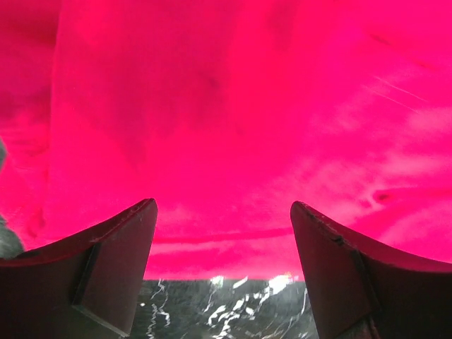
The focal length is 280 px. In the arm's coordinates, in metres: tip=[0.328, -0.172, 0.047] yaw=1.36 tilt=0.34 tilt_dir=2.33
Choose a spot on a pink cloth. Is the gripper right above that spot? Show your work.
Pink cloth: pixel (228, 111)
Spot straight below the gripper: (213, 172)
Error right in the picture: about 0.009 m
Error up in the picture: about 0.041 m
Picture right, in the arm's axes = (cos(yaw), sin(yaw)) = (cos(1.36), sin(1.36)) = (0.209, 0.978)
Picture up, in the arm's axes = (-sin(yaw), cos(yaw)) = (-0.978, 0.209)
Move = error right * picture right + error up * picture up = 0.009 * (0.209, 0.978) + 0.041 * (-0.978, 0.209) = (-0.038, 0.017) m
Goal = tip + move = (0.328, -0.172) + (-0.038, 0.017) = (0.290, -0.155) m
Length of the move = sqrt((-0.038)^2 + 0.017^2) = 0.042 m
Lined up (within 0.02 m)? 0.042 >= 0.02, so no
